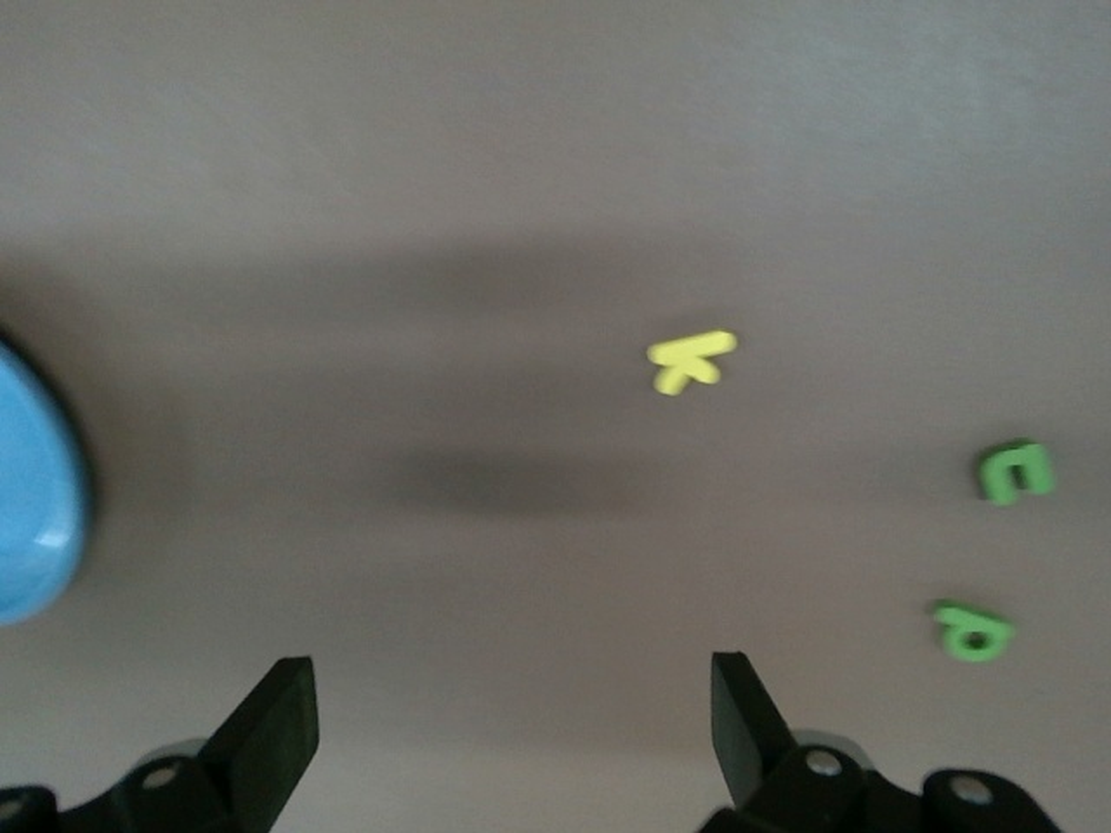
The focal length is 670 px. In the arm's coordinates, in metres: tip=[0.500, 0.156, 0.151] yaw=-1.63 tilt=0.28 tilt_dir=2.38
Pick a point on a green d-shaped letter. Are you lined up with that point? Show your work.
Green d-shaped letter: at (974, 637)
Going straight down, the gripper lands at: (594, 440)
Error right in the picture ≈ 0.181 m
Error up in the picture ≈ -0.089 m
Picture right, in the arm's axes = (cos(yaw), sin(yaw)) = (cos(-1.63), sin(-1.63)) = (-0.059, -0.998)
Picture up, in the arm's axes = (-sin(yaw), cos(yaw)) = (0.998, -0.059)
Move = error right × picture right + error up × picture up = 0.181 × (-0.059, -0.998) + (-0.089) × (0.998, -0.059) = (-0.100, -0.175) m
New position = tip + move = (0.500, 0.156) + (-0.100, -0.175) = (0.400, -0.019) m
Length of the move = √((-0.100)² + (-0.175)²) = 0.202 m
Lined up (within 0.02 m)? 0.202 ≥ 0.02, so no
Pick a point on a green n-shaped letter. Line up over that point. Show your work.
Green n-shaped letter: at (1012, 467)
Going straight down, the gripper lands at: (594, 440)
Error right in the picture ≈ 0.179 m
Error up in the picture ≈ -0.002 m
Picture right, in the arm's axes = (cos(yaw), sin(yaw)) = (cos(-1.63), sin(-1.63)) = (-0.059, -0.998)
Picture up, in the arm's axes = (-sin(yaw), cos(yaw)) = (0.998, -0.059)
Move = error right × picture right + error up × picture up = 0.179 × (-0.059, -0.998) + (-0.002) × (0.998, -0.059) = (-0.013, -0.179) m
New position = tip + move = (0.500, 0.156) + (-0.013, -0.179) = (0.487, -0.023) m
Length of the move = √((-0.013)² + (-0.179)²) = 0.179 m
Lined up before the move (within 0.02 m)? 0.179 ≥ 0.02, so no
